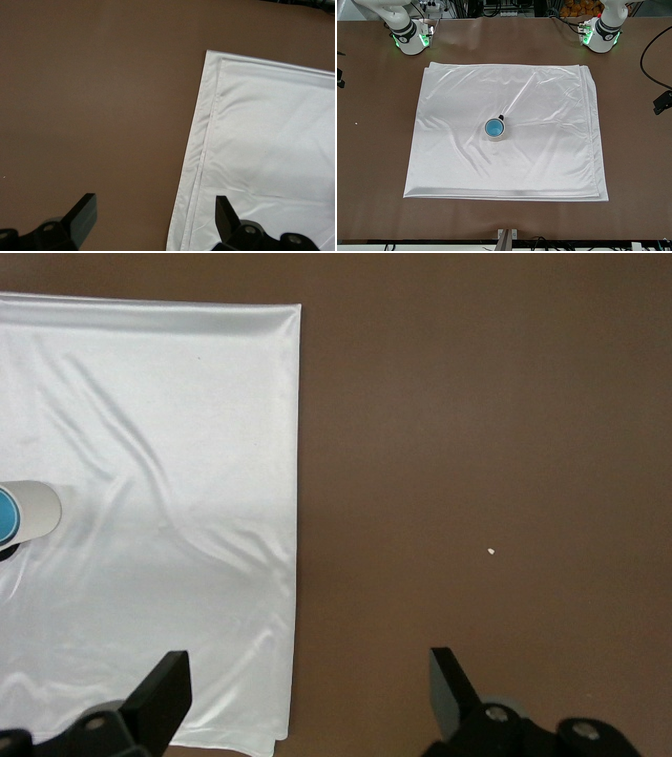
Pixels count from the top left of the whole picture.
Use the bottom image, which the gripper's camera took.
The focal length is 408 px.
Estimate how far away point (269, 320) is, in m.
0.583
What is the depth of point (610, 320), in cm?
58.6
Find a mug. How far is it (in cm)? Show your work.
Pixel: (36, 510)
Edges: (31, 481), (31, 540)
Span in the image = 540 - 481 = 59 px
Real span ≈ 8.6 cm
Depth = focal length × real span / span in the image = 408 × 8.6 / 59 = 59.5 cm
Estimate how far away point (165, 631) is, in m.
0.645
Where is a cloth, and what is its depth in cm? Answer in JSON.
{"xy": [158, 442], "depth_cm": 60.8}
